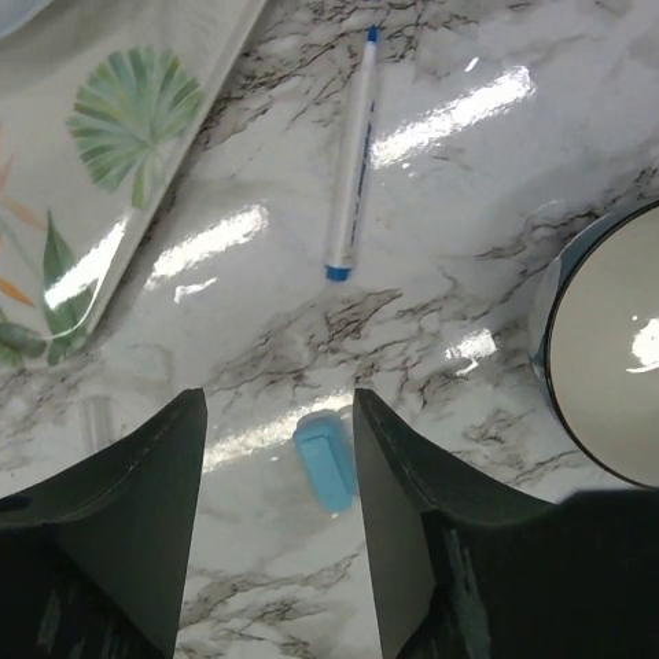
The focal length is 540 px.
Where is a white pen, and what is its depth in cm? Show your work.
Pixel: (359, 117)
Endpoints: (336, 281), (371, 28)
Size in the image = √((371 − 336)² + (281 − 28)²) = 255 px
Actual size ≈ 11.2 cm
Depth = focal length × actual size / size in the image = 540 × 11.2 / 255 = 23.7 cm
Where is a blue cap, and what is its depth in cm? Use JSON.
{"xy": [334, 273], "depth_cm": 25.7}
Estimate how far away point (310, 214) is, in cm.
25.9
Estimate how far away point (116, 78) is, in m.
0.252
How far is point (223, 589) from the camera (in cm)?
31.4
